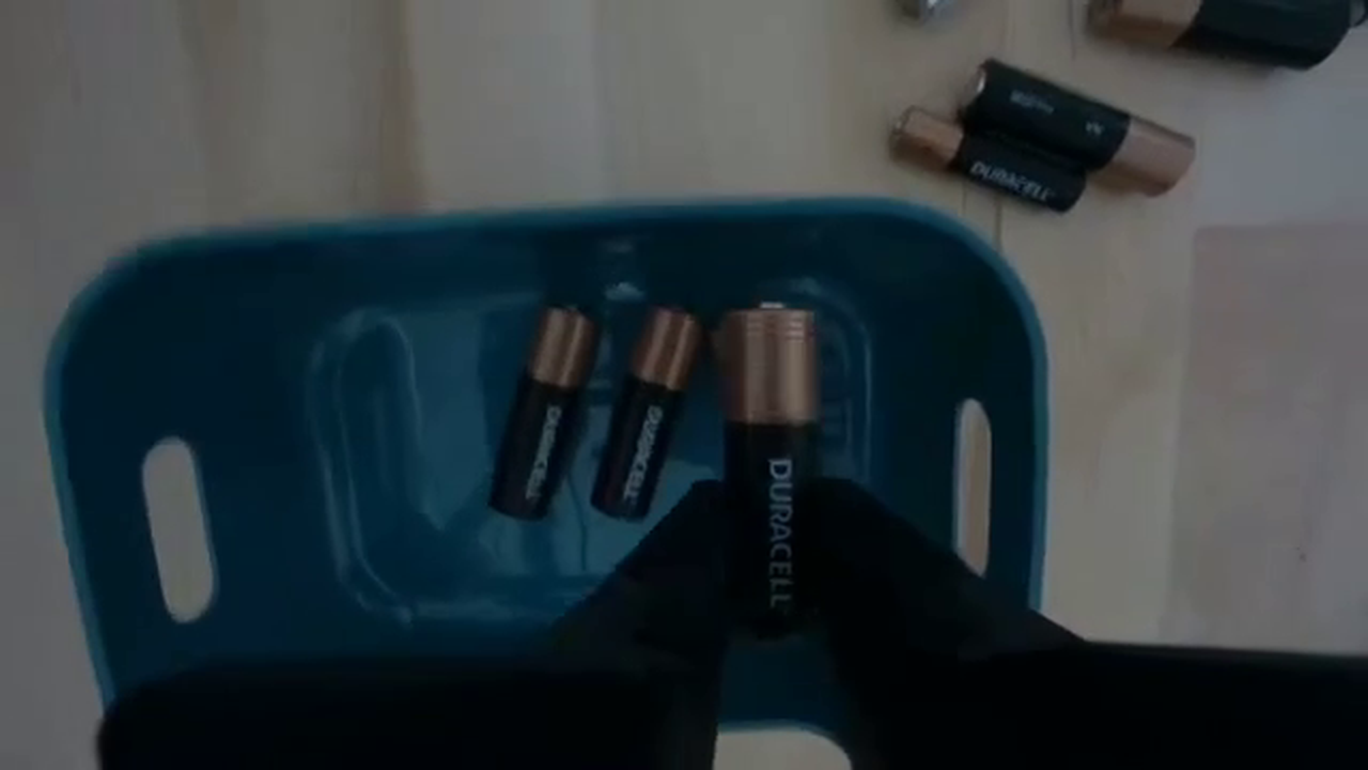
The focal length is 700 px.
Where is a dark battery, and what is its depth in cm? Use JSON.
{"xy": [766, 334], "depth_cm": 9.4}
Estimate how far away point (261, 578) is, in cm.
14.4
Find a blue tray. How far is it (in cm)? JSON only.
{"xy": [311, 349], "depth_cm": 15.7}
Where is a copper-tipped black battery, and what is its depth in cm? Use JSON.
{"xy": [1022, 108], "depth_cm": 14.8}
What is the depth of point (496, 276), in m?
0.15
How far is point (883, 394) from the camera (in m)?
0.16
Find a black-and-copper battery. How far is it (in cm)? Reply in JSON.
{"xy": [543, 418], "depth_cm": 15.1}
